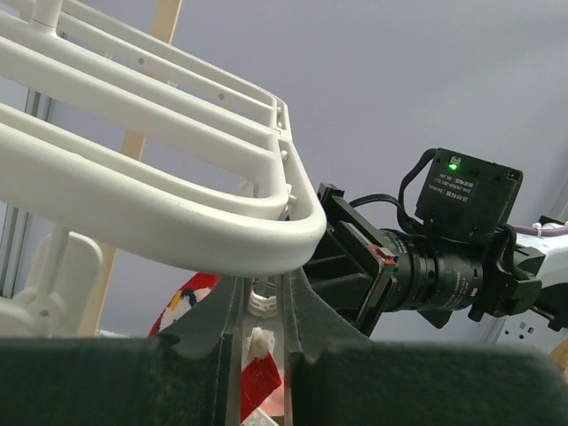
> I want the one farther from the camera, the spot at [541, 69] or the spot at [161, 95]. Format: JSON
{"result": "spot at [541, 69]"}
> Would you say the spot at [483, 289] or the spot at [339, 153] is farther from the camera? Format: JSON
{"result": "spot at [339, 153]"}
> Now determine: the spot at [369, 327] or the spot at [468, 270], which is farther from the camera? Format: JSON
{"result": "spot at [468, 270]"}
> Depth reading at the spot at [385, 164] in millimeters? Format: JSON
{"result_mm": 767}
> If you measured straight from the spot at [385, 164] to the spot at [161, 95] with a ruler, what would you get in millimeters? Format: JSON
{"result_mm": 607}
